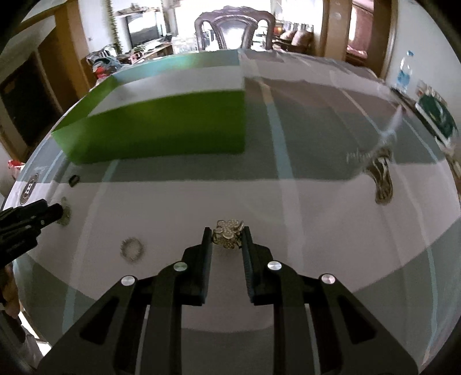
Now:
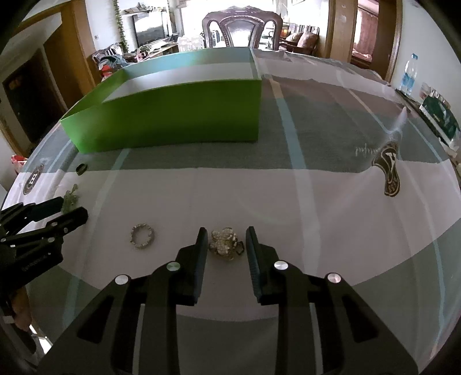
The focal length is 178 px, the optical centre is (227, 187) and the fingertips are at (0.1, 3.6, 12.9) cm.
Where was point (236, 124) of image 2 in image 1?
[221, 135]
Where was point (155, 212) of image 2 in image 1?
[143, 226]
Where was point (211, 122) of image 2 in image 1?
[197, 134]
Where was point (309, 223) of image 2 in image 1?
[294, 237]
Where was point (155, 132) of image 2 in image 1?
[142, 144]
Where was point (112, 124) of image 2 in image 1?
[101, 136]
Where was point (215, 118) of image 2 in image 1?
[199, 130]
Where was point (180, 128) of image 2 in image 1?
[166, 140]
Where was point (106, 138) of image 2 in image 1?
[96, 149]
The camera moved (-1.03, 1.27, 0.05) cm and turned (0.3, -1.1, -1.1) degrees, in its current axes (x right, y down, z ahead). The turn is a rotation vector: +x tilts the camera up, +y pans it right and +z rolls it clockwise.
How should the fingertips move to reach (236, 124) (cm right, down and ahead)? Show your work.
Same point in image 1: (221, 135)
Lens distortion: too large to triangulate
Depth by eye: about 17.2 cm
Right of the camera: about 0.8 cm
Down from the camera: about -6.4 cm
Offset = (right, down, depth) - fingertips = (0.8, -6.4, 17.2) - (0.1, 3.6, 12.9) = (0.7, -10.0, 4.3) cm
Would the fingertips close on that exact spot? no
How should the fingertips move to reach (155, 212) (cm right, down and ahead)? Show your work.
Same point in image 1: (143, 226)
Lens distortion: too large to triangulate
Depth by eye: about 14.8 cm
Right of the camera: about -6.5 cm
Down from the camera: about 2.2 cm
Offset = (right, down, depth) - fingertips = (-6.5, 2.2, 14.8) - (0.1, 3.6, 12.9) = (-6.6, -1.4, 1.9) cm
Would the fingertips close on that exact spot? no
